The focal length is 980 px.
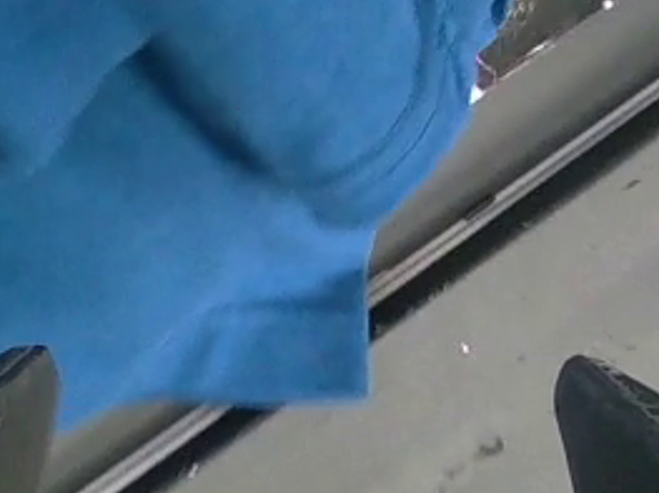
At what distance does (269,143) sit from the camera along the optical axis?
0.599 ft

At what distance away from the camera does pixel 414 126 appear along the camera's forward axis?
0.186 meters

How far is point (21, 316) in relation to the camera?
0.653 feet

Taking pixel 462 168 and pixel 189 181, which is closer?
pixel 189 181

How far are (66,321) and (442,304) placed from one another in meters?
0.109

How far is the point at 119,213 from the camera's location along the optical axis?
7.63 inches

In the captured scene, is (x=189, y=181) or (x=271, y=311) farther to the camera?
(x=271, y=311)

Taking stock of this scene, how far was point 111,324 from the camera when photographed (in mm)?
211

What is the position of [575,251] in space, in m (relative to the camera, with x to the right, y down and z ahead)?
(0.071, 0.002, 0.284)

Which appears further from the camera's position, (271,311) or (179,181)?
(271,311)

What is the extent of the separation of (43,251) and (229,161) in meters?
0.041

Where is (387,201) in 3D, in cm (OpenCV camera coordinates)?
(1.1, -0.9, 19.1)

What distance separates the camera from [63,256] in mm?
194

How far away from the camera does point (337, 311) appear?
25.7cm

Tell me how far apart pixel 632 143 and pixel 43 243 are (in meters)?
0.172

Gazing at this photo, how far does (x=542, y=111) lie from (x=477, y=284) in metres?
0.051

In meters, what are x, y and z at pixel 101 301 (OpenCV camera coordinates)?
(-0.048, 0.012, 0.205)

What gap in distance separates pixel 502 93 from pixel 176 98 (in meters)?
0.106

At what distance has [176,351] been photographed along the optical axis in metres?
0.243

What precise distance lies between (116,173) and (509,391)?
0.152m

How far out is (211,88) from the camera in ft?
0.569
